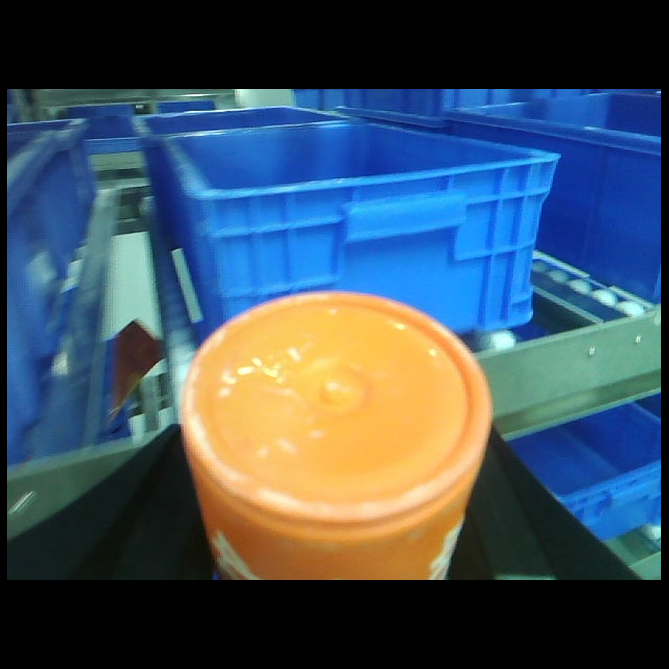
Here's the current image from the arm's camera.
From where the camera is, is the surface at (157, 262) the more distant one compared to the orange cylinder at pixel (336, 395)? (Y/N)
Y.

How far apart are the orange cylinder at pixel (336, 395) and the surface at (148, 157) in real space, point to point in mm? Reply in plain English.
Estimated: 779 millimeters.

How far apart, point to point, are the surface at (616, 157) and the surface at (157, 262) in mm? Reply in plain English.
Around 583 millimeters.

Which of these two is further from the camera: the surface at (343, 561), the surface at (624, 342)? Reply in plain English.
The surface at (624, 342), it's more distant.

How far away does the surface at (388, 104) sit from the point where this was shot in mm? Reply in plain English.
Roughly 905 millimeters from the viewpoint.

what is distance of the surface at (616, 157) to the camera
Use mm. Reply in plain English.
Close to 567 millimeters.

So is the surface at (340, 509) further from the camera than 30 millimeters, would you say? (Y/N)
Y.

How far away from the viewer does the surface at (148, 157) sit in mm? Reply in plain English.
That's 760 millimeters.

